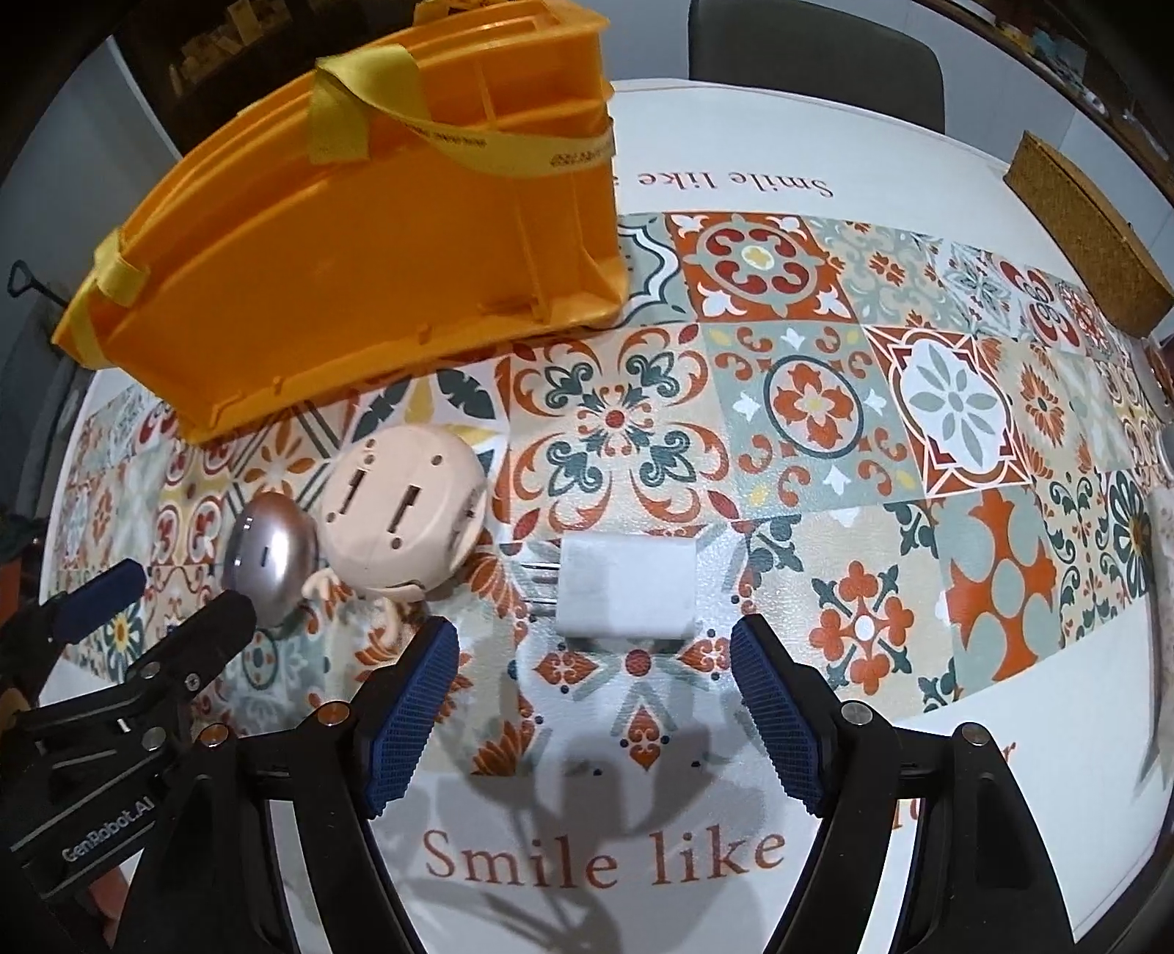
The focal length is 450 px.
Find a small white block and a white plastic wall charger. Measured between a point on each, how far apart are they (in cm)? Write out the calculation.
Small white block: at (621, 584), depth ≈ 14.6 cm
White plastic wall charger: at (401, 518), depth ≈ 14.7 cm
Difference across the image ≈ 7.8 cm
Depth difference = 14.7 − 14.6 = 0.1 cm
Distance = √(difference across the image² + depth difference²) = √(7.8² + 0.1²) = 7.8 cm
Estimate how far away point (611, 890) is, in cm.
12.9
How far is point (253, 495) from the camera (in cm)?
20.0
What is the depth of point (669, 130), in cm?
28.3
